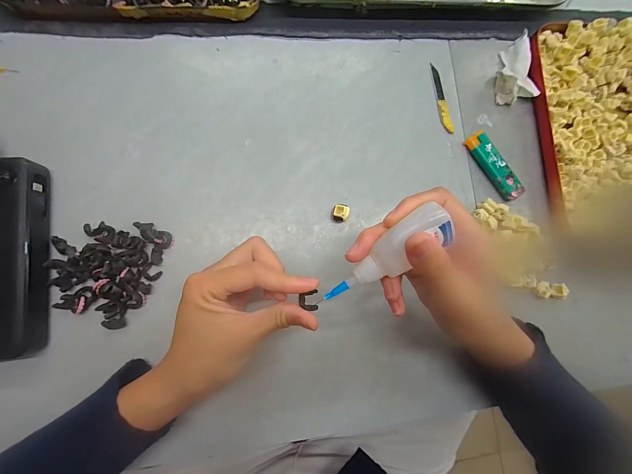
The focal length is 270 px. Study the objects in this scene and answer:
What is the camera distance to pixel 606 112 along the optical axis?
29.9 centimetres

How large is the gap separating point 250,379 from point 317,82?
11.72 inches

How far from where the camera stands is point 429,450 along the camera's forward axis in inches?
15.70

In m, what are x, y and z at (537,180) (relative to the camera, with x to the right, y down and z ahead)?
(0.244, -0.063, 0.292)

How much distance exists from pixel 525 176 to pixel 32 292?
47.6 centimetres

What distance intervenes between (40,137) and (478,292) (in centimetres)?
37.6

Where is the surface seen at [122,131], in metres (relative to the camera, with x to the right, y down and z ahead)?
(-0.180, -0.098, 0.246)

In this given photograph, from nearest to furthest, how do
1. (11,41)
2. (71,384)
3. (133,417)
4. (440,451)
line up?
(133,417)
(71,384)
(11,41)
(440,451)

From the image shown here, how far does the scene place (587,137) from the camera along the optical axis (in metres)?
0.297

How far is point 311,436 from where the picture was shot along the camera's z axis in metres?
0.231

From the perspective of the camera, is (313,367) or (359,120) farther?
(359,120)

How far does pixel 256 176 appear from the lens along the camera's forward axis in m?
0.261

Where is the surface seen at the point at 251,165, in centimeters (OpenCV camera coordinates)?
(-6.4, -7.0, 26.1)

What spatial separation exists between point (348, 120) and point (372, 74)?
6.0 cm

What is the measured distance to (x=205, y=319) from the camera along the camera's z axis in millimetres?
173

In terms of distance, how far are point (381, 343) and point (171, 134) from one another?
0.925 feet

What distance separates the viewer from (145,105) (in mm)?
254

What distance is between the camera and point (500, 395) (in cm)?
24.6

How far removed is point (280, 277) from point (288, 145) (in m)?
0.152

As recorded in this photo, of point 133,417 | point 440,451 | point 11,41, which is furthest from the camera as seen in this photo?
point 440,451

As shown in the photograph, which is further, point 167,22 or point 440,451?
point 440,451

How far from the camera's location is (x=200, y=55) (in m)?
0.268

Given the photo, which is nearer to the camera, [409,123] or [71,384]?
[71,384]
